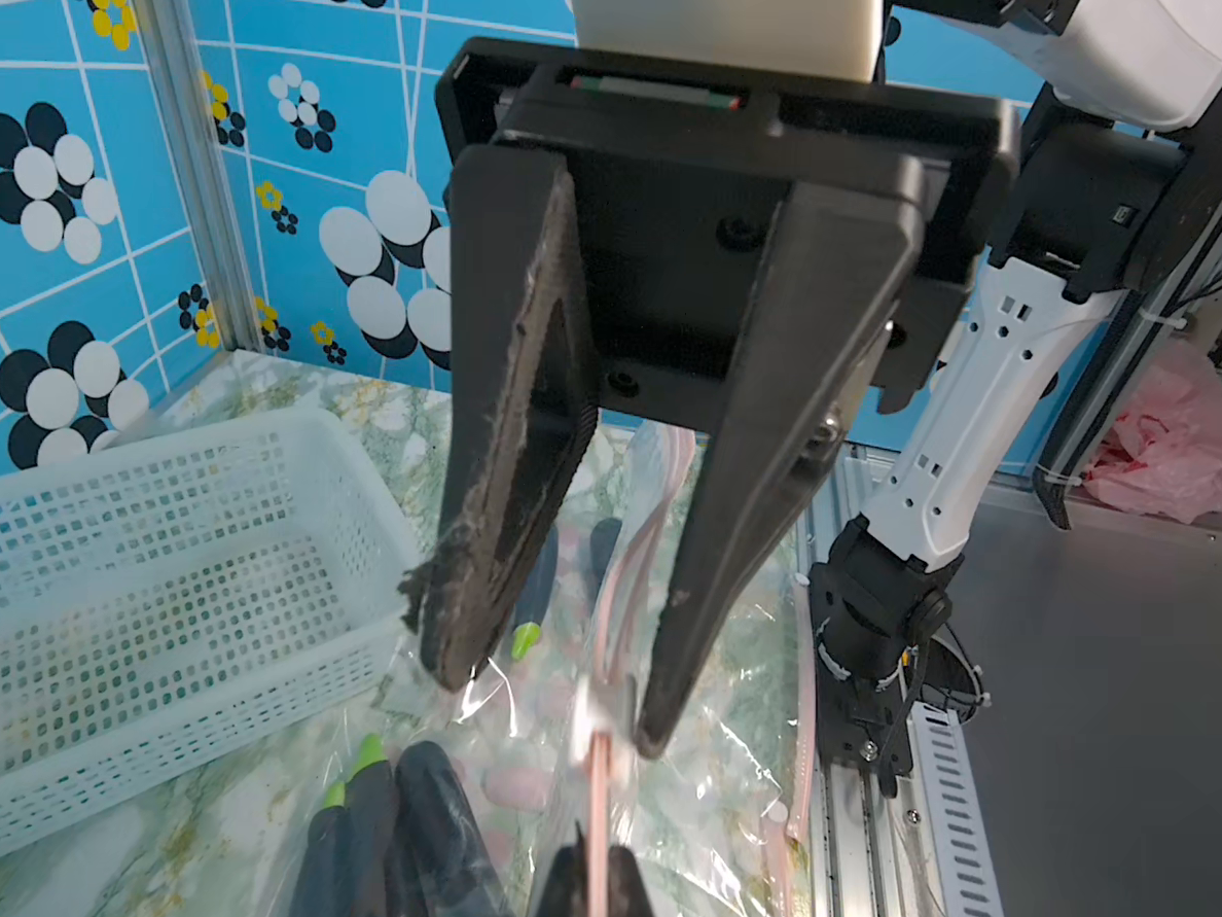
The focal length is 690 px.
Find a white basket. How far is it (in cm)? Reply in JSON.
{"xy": [72, 598], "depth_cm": 57.3}
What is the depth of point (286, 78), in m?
0.75
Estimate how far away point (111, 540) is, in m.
0.58
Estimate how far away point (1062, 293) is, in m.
0.38
